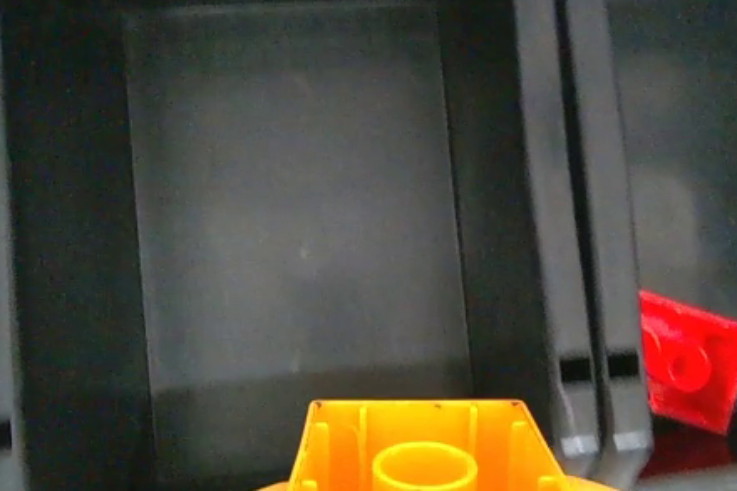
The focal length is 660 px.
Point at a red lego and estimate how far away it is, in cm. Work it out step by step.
Location: (694, 349)
Endpoints: (668, 416), (699, 310)
Size in pixels = sqrt((699 - 668)^2 + (416 - 310)^2) = 110 px
Real size: about 3.2 cm
Depth = focal length * real size / size in pixels = 660 * 3.2 / 110 = 19.2 cm
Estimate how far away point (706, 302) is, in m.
0.218
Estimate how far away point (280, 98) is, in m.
0.206
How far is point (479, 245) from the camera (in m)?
0.184
